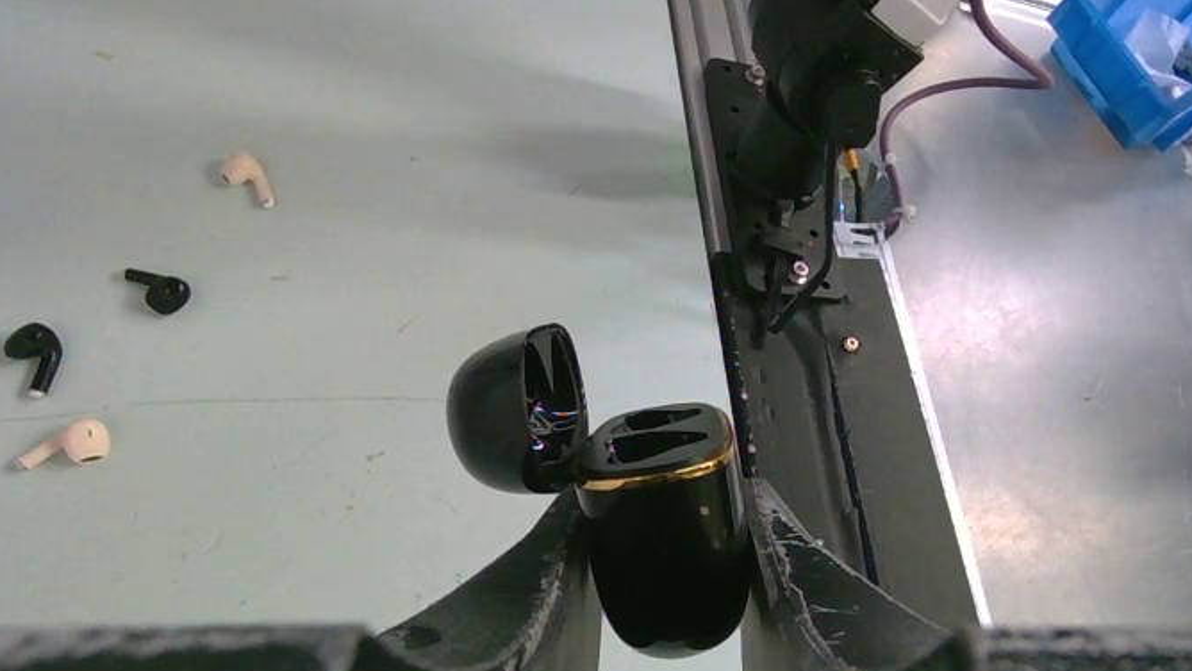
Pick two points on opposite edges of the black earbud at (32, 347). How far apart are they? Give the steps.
Physical size ≈ 2.6 cm
Endpoints: (20, 327), (52, 381)
Size in the image = √((52 − 20)² + (381 − 327)²) = 63 px
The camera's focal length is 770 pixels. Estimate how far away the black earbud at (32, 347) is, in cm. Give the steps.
Distance = focal length × physical size ÷ size in the image = 770 × 2.6 ÷ 63 = 31.8 cm
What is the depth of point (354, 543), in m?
0.334
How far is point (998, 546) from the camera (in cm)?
44.3
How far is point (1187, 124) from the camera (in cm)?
67.7
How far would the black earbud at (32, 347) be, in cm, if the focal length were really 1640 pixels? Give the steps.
Distance = focal length × physical size ÷ size in the image = 1640 × 2.6 ÷ 63 = 67.7 cm
